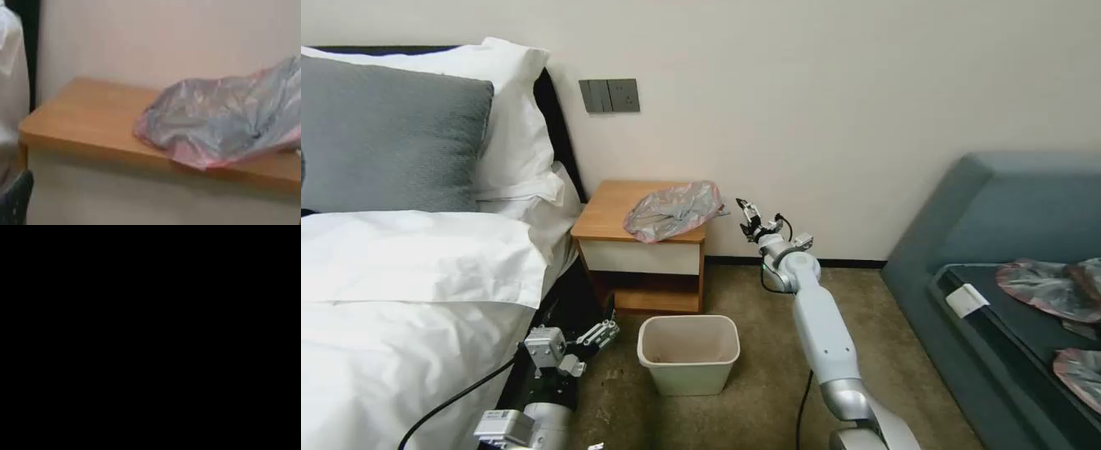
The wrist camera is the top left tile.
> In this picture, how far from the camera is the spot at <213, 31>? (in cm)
72.5 centimetres
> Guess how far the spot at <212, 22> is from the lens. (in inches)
28.4 inches
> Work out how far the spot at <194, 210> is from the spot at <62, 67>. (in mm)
430 millimetres
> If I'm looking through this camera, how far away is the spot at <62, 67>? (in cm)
74.5 centimetres
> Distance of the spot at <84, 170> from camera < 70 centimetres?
yes
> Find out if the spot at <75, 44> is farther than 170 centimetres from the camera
no
